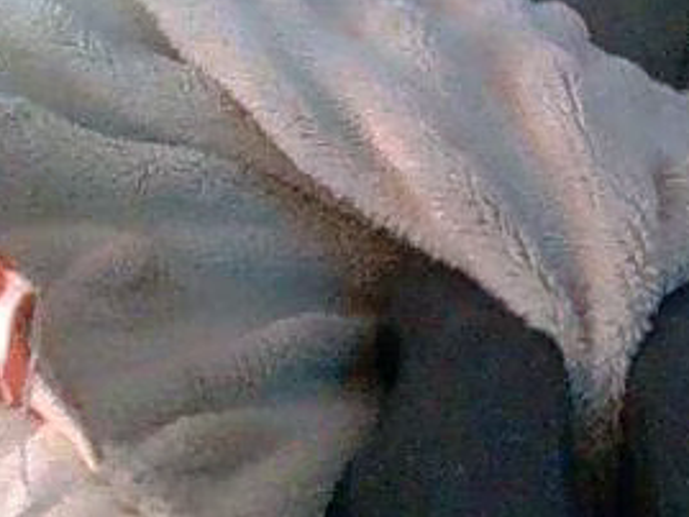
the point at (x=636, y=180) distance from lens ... 9 centimeters
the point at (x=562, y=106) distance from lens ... 10 centimeters
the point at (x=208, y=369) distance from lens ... 9 centimeters
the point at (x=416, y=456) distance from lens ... 7 centimeters
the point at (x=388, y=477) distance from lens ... 7 centimeters
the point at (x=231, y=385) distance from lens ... 9 centimeters
